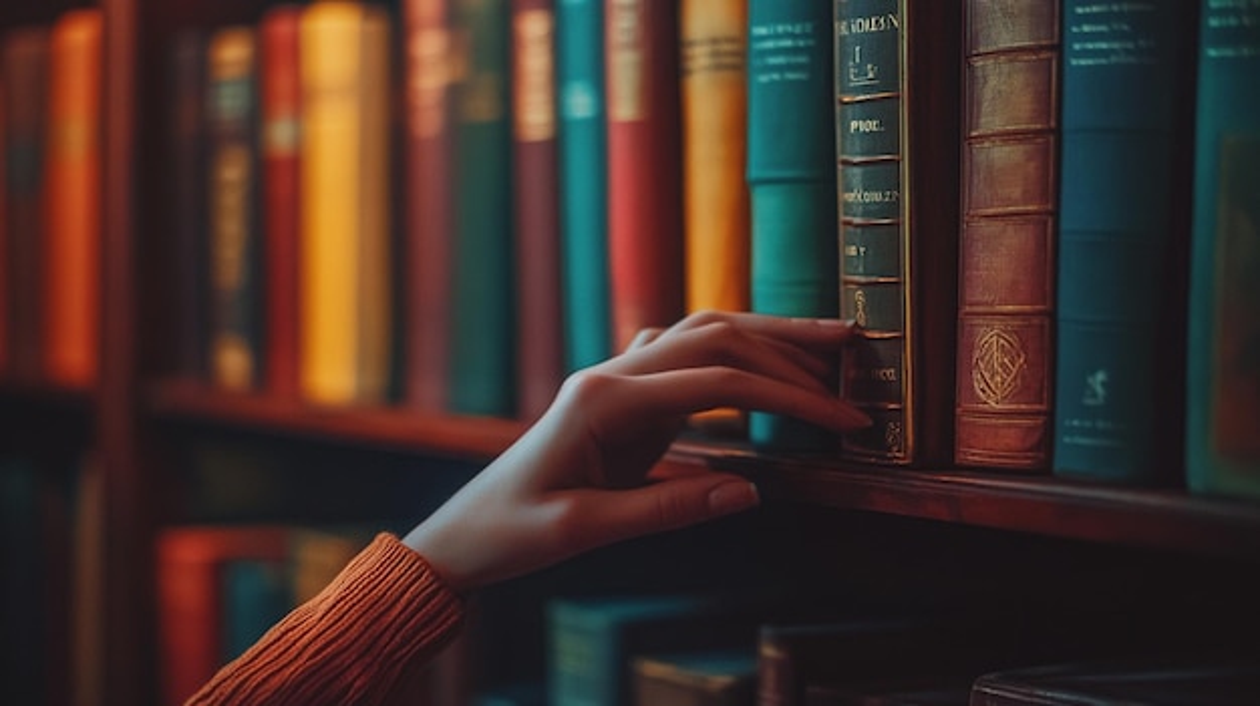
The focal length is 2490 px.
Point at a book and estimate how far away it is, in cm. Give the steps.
Pixel: (73, 198)
Edges: (73, 387), (81, 9)
Apparent span = sqrt((81 - 73)^2 + (387 - 9)^2) = 378 px
Physical span ≈ 23.6 cm
Distance from the camera = focal length * physical span / apparent span = 2490 * 23.6 / 378 = 155.5 cm
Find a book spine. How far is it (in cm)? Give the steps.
Pixel: (280, 190)
Edges: (280, 9), (284, 395)
Apparent span = sqrt((284 - 280)^2 + (395 - 9)^2) = 386 px
Physical span ≈ 21.5 cm
Distance from the camera = focal length * physical span / apparent span = 2490 * 21.5 / 386 = 138.7 cm
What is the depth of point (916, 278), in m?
1.023
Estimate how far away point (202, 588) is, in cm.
145.0
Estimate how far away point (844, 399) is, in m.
1.055
